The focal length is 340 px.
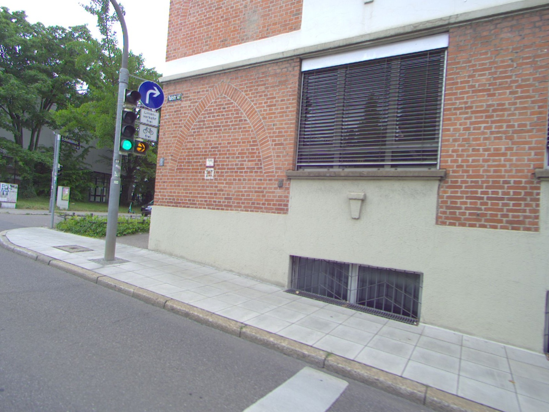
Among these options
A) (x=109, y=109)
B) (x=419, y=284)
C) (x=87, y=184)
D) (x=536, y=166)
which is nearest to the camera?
(x=536, y=166)

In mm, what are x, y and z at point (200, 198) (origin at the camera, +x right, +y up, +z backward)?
(-1718, 171, -7793)

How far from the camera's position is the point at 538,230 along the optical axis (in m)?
4.64

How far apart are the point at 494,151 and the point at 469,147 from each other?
329 millimetres

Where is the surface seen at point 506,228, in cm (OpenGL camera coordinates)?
(329, -31, -482)

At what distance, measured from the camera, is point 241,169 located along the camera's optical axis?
7251 millimetres

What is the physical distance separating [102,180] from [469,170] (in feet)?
169

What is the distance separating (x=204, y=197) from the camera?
7719 mm

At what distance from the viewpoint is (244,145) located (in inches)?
285

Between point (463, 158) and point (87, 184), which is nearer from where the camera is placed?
point (463, 158)

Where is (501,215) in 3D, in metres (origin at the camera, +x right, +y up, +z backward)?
(3.24, -0.14, -4.86)

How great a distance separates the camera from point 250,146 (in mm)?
7157

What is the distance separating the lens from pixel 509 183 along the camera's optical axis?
16.0 ft

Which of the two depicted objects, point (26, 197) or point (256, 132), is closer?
point (256, 132)

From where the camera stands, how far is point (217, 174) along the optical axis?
24.9ft

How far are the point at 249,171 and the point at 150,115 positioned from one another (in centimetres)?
256

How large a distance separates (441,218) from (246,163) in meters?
3.86

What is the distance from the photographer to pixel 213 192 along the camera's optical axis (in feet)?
25.0

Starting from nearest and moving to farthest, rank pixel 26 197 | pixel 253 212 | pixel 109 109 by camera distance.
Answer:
1. pixel 253 212
2. pixel 109 109
3. pixel 26 197

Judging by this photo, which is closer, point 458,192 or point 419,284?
point 458,192

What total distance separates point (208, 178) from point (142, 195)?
39245mm

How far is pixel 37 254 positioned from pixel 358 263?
21.4 ft

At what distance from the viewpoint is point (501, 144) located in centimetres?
493
